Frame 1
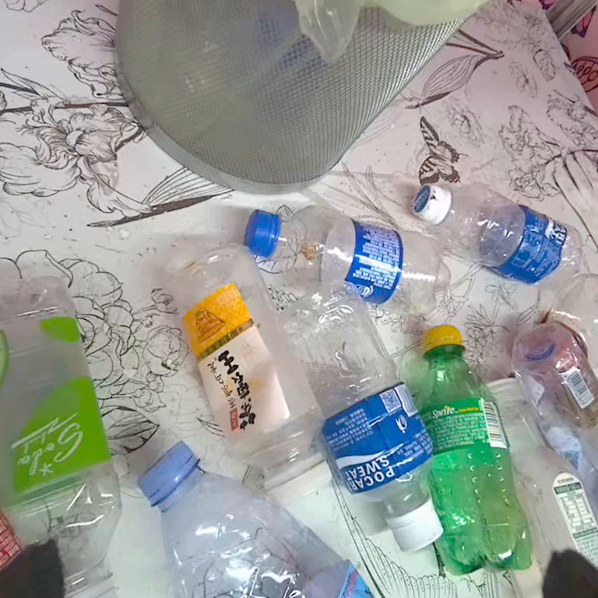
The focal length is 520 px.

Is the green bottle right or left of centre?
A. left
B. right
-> B
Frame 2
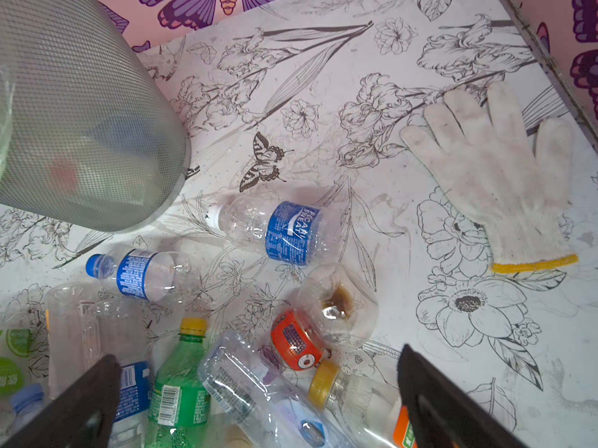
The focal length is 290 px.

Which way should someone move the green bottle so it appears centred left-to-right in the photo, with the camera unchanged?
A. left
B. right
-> B
